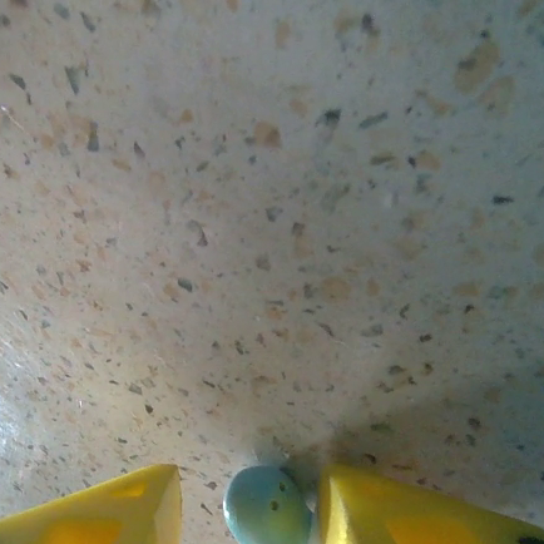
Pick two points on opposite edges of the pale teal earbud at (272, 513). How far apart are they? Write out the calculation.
Real size ≈ 1.6 cm
Edges: (237, 541), (301, 491)
Size in the image = √((301 - 237)² + (541 - 491)²) = 81 px
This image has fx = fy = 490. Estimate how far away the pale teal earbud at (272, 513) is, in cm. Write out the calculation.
Distance = focal length × real size / size in the image = 490 × 1.6 / 81 = 9.7 cm
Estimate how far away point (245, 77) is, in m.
0.063
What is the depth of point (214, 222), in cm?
7.6
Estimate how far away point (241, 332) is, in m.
0.086
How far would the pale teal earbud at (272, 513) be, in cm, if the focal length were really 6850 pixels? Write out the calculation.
Distance = focal length × real size / size in the image = 6850 × 1.6 / 81 = 135.3 cm
